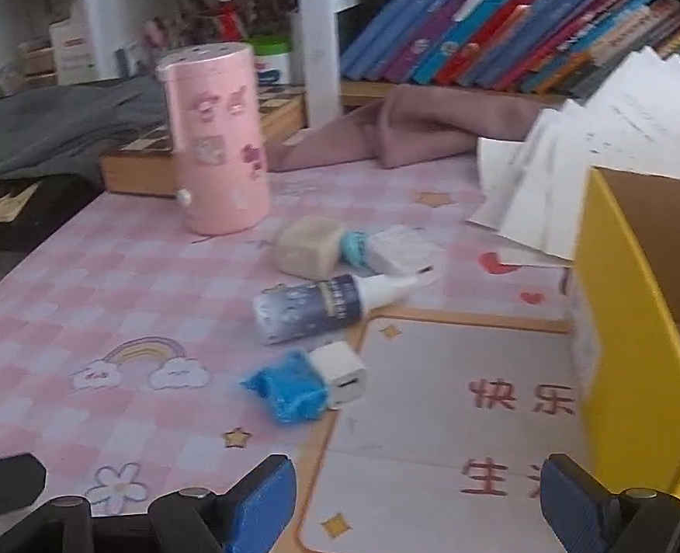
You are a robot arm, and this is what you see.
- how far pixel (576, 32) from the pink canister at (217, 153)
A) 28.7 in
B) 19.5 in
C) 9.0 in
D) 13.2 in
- B)
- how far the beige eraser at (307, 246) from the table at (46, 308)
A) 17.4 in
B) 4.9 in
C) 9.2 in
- C)
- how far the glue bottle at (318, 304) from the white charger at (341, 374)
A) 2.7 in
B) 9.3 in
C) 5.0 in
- A)
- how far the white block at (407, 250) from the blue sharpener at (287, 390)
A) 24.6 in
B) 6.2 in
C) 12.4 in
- B)
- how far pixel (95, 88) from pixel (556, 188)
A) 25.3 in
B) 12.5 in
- A)
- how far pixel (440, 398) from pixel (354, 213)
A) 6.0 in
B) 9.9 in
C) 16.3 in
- B)
